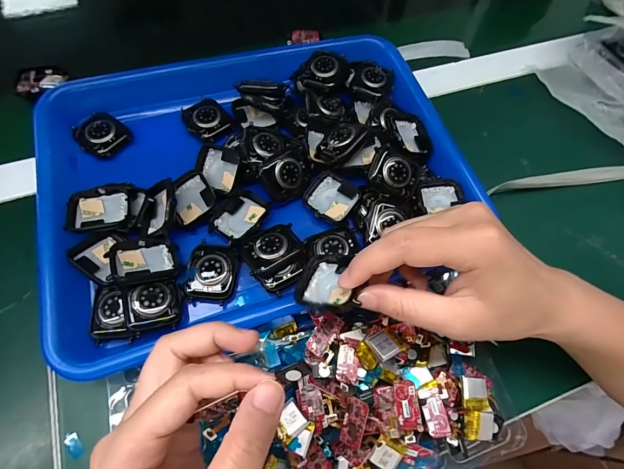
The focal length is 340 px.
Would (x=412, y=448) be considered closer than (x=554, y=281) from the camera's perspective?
No

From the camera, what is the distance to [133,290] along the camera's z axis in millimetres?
230

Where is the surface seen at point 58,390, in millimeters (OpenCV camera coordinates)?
(-178, 110, 241)

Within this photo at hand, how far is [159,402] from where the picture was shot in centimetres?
14.2

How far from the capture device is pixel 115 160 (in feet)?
0.96

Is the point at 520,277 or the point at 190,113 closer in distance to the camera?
the point at 520,277

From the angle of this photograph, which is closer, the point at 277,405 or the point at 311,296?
the point at 277,405

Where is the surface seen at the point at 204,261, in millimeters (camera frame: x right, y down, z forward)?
(-78, 19, 250)

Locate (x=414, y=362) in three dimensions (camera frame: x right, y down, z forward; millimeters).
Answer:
(71, 88, 236)

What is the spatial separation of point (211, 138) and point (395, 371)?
0.24 meters

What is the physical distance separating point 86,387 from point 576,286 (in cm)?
33.9

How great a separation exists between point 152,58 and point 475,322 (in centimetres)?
118.0

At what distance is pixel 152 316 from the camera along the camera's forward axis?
22.8 centimetres

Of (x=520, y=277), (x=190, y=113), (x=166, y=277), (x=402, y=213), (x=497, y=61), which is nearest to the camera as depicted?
(x=520, y=277)

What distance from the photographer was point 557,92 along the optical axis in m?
0.37

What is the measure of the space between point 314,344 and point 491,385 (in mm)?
130

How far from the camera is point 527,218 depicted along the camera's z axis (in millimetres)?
314

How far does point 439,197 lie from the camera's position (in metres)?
0.29

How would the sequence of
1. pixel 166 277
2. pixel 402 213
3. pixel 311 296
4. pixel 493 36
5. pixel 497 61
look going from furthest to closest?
pixel 493 36
pixel 497 61
pixel 402 213
pixel 166 277
pixel 311 296

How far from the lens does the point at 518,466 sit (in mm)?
816

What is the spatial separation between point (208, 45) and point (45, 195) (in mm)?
991

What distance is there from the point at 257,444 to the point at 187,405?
0.110ft

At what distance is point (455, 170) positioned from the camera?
291mm
